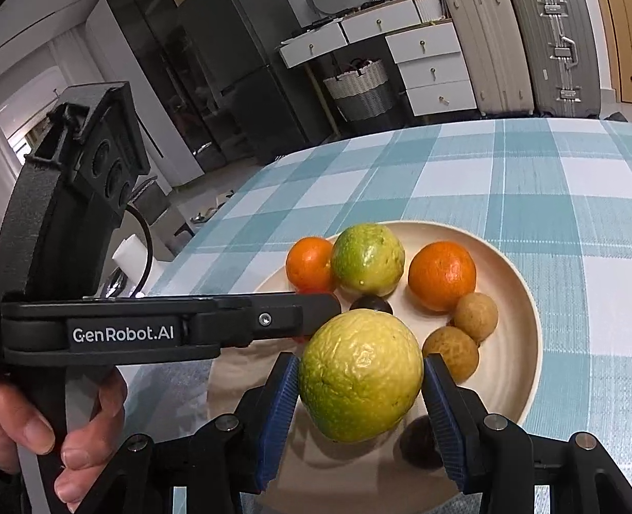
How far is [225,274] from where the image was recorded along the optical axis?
359 mm

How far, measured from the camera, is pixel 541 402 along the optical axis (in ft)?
0.383

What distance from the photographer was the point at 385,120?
5.820 ft

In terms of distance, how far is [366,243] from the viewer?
7.69 inches

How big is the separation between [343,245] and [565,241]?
16.4cm

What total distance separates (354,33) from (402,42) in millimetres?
266

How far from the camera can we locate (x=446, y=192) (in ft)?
0.935

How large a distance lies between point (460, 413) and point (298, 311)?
0.259 feet

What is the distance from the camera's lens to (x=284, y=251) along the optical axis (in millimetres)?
332

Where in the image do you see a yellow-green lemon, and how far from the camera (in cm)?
(361, 375), 9.7 cm

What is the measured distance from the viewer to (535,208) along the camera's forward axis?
0.709ft

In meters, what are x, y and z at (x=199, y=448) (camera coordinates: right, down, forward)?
(-0.030, 0.045, 0.063)

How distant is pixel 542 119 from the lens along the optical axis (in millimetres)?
321

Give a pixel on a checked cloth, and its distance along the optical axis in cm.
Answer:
(603, 238), 16.1 cm

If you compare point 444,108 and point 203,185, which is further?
point 203,185

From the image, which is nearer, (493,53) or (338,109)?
(493,53)

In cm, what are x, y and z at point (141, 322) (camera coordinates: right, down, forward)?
(-5.9, 2.0, 9.3)

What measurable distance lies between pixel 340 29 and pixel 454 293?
1.769 m
